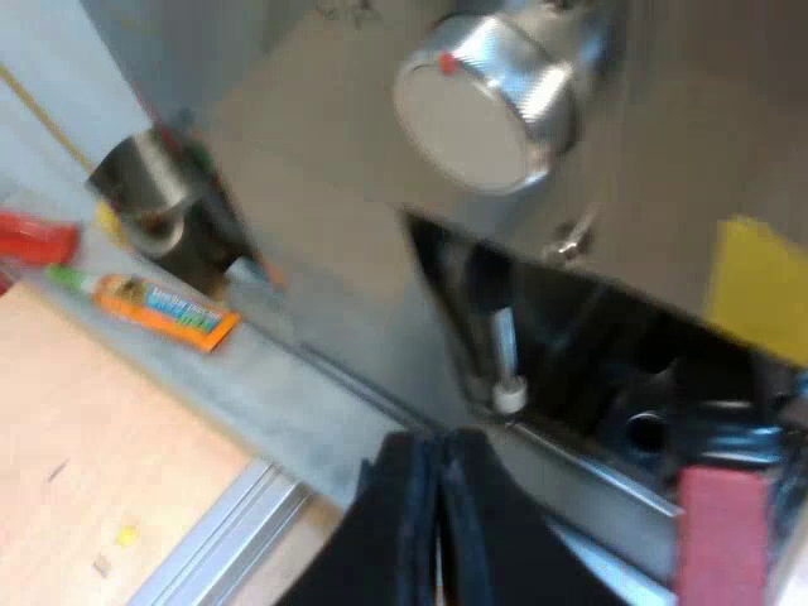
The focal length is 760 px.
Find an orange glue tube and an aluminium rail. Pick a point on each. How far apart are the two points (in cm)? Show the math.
Orange glue tube: at (158, 311), depth ≈ 41.2 cm
Aluminium rail: at (221, 537), depth ≈ 37.5 cm
Difference in the image plane ≈ 11.9 cm
Depth difference = 41.2 − 37.5 = 3.7 cm
Total distance = √(difference in the image plane² + depth difference²) = √(11.9² + 3.7²) = 12.5 cm
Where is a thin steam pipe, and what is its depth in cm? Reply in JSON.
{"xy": [503, 359], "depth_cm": 31.1}
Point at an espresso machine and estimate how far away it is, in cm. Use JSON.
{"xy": [341, 251], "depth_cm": 29.4}
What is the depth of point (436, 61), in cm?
15.5
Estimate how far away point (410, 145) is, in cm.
20.7
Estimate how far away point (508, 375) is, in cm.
32.3
